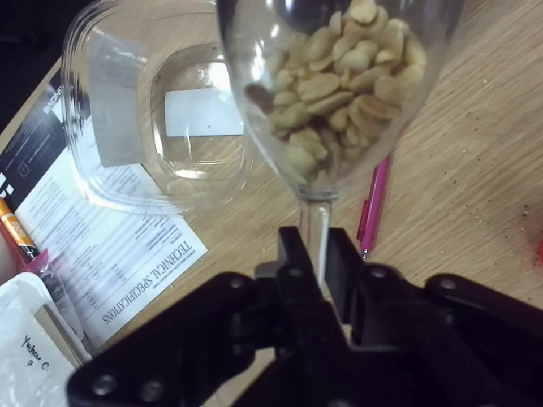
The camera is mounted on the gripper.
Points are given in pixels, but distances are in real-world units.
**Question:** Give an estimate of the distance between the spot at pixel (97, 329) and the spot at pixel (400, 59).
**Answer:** 0.54m

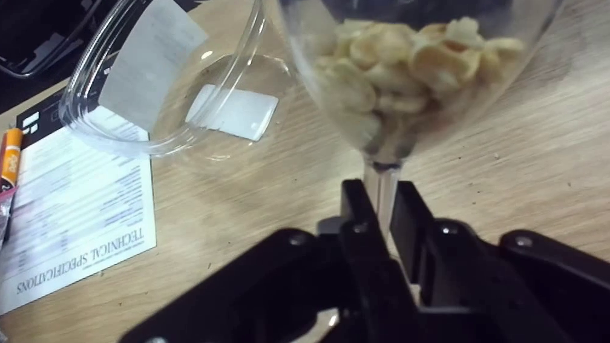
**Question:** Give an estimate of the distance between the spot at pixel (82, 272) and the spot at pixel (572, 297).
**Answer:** 0.46m

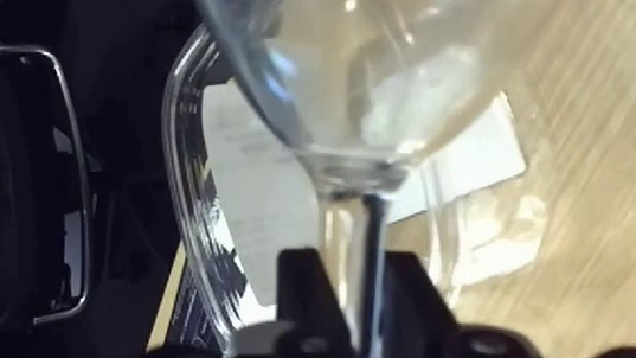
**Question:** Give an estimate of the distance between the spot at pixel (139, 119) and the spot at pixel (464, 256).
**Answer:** 2.19m

